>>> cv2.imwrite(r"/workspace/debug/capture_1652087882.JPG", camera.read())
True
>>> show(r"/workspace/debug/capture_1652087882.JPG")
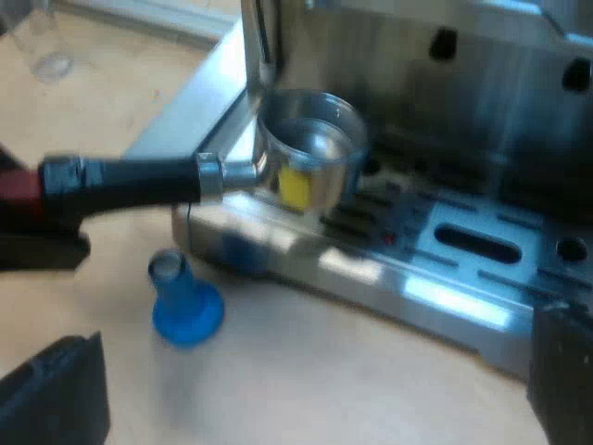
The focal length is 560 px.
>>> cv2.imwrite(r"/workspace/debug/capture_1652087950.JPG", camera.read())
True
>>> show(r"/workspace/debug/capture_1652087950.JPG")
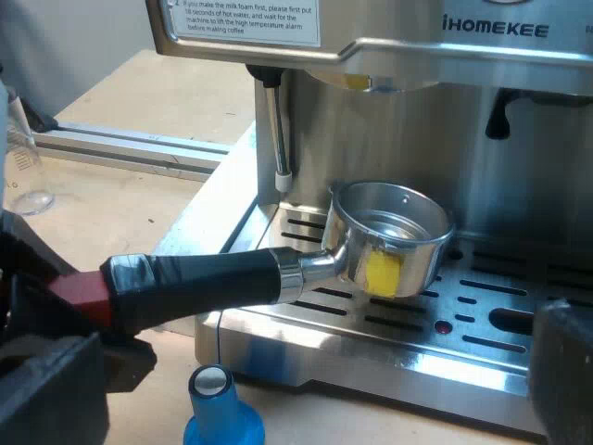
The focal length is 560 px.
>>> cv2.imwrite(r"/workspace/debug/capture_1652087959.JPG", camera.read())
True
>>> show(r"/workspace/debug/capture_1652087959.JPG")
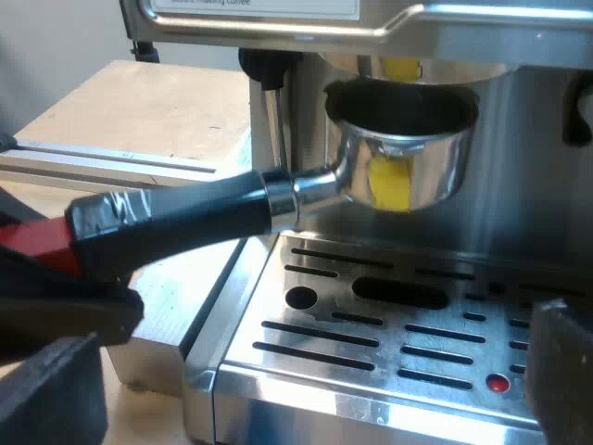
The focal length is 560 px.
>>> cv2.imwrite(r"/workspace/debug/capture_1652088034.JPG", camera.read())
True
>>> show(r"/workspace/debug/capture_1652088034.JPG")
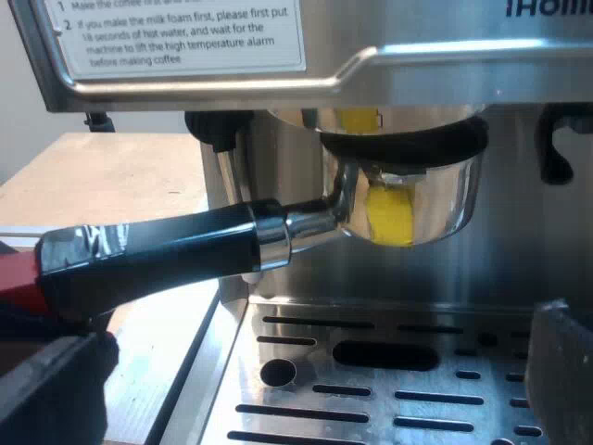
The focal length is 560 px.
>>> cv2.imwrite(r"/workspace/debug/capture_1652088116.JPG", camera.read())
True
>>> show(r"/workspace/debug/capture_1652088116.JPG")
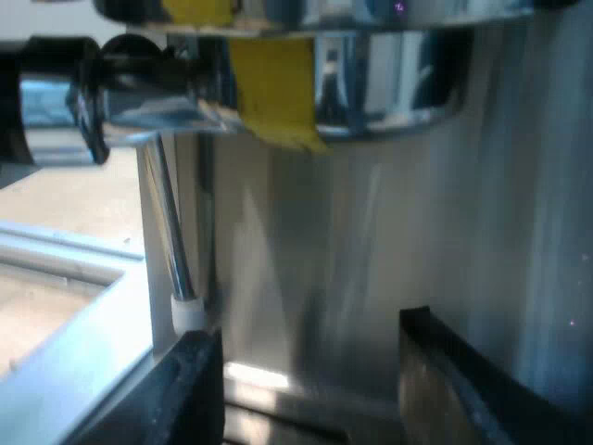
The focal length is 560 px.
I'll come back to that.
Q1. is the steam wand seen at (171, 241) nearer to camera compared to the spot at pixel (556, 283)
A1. No

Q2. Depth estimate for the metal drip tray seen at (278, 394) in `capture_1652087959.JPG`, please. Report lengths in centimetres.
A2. 28.5 centimetres

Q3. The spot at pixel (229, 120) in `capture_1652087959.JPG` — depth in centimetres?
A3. 62.4 centimetres

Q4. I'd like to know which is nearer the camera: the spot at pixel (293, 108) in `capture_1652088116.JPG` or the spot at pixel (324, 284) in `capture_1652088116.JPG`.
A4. The spot at pixel (293, 108) in `capture_1652088116.JPG`

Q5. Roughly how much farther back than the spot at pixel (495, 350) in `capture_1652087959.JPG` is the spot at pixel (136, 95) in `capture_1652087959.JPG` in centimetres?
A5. 38.3 centimetres

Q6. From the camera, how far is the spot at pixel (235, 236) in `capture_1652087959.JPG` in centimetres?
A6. 22.5 centimetres

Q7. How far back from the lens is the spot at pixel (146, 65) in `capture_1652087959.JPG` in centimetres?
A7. 75.1 centimetres

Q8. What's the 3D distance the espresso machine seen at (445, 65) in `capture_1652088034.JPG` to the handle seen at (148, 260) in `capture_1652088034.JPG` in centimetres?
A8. 11.3 centimetres

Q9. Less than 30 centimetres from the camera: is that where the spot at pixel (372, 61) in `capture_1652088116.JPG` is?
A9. Yes

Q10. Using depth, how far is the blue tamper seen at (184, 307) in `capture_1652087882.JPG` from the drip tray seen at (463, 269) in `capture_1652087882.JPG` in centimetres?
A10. 18.5 centimetres

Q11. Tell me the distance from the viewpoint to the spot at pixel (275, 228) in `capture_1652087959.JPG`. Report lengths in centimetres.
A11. 23.1 centimetres

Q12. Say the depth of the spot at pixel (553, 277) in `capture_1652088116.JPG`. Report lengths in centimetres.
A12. 17.6 centimetres

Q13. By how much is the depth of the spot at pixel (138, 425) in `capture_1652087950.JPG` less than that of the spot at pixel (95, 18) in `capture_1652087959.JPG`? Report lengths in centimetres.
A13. 89.9 centimetres

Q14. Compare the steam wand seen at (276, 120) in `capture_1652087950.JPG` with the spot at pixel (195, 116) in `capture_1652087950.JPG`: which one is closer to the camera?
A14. The steam wand seen at (276, 120) in `capture_1652087950.JPG`

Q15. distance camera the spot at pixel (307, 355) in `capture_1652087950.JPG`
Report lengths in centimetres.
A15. 35.6 centimetres

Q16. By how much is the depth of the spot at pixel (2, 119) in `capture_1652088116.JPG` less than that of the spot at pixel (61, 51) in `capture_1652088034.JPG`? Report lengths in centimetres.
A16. 4.8 centimetres

